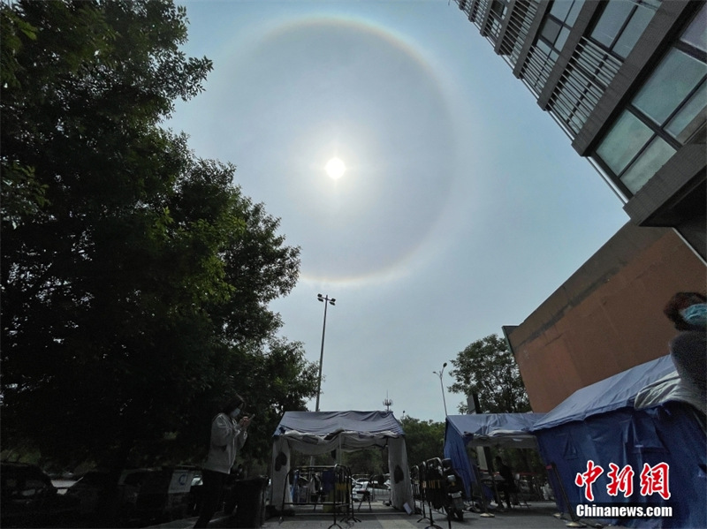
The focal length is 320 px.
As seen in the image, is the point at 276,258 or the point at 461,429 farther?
the point at 276,258

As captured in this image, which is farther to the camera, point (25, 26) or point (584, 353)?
point (584, 353)

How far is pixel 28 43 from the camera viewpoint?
4.71m

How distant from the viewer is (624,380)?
7.00 m

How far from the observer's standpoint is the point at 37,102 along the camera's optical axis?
5445 millimetres

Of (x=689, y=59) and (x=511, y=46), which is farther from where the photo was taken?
(x=511, y=46)

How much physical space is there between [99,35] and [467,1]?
19.3 meters

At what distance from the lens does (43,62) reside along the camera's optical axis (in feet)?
15.6

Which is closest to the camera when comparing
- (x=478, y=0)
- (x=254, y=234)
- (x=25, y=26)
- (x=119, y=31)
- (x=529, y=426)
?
(x=25, y=26)

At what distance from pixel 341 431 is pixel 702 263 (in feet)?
33.4

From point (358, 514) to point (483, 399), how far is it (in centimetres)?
1862

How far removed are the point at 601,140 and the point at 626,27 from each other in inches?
107

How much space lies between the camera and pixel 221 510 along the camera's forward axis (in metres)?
11.8

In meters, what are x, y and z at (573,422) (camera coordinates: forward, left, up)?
(7.23, -4.92, -3.54)

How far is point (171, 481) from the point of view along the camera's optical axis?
9930mm

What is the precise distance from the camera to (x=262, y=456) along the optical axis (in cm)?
1681

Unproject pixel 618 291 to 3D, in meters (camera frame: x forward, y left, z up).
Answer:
(9.55, -7.82, -0.81)

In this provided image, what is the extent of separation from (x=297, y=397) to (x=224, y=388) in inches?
269

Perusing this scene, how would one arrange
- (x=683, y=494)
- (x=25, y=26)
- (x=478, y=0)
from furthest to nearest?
(x=478, y=0) → (x=683, y=494) → (x=25, y=26)

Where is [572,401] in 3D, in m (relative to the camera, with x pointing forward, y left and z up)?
(8.71, -5.90, -3.69)

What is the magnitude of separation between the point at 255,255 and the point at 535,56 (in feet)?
44.7

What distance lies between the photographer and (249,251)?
13.1 m

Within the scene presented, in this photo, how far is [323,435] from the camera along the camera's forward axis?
10.4m
